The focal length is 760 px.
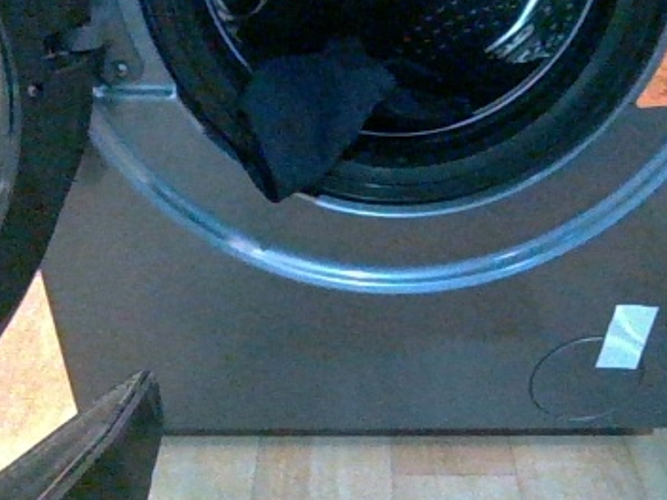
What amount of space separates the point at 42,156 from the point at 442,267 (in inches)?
13.57

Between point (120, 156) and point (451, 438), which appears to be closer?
point (120, 156)

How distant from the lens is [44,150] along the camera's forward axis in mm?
512

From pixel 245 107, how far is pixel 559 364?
39.2 cm

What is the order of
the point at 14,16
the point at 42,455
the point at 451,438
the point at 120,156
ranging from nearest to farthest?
the point at 42,455
the point at 14,16
the point at 120,156
the point at 451,438

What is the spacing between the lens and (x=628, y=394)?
2.474 feet

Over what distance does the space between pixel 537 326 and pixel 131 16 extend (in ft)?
1.456

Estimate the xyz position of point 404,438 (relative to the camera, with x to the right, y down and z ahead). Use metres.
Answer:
(0.075, 0.197, 0.787)

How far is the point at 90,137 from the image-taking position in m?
0.600

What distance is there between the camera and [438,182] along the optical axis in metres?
0.654

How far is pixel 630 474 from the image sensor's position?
0.768 meters

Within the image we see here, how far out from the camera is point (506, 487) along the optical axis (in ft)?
2.491

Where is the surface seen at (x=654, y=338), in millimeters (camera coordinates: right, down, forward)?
(310, 85, 708)

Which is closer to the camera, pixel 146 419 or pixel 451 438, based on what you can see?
pixel 146 419

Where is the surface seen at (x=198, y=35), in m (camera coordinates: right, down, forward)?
(-0.103, -0.165, 0.589)

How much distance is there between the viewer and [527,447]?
2.618 feet

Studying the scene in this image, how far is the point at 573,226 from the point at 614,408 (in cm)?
23.4

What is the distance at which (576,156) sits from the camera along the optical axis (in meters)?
0.622

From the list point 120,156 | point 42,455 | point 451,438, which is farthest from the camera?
point 451,438

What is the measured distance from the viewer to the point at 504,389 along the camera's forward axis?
0.757 meters

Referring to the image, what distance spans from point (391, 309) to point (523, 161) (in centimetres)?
18.4

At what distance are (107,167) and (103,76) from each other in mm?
75

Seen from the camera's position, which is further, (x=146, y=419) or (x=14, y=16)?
(x=14, y=16)
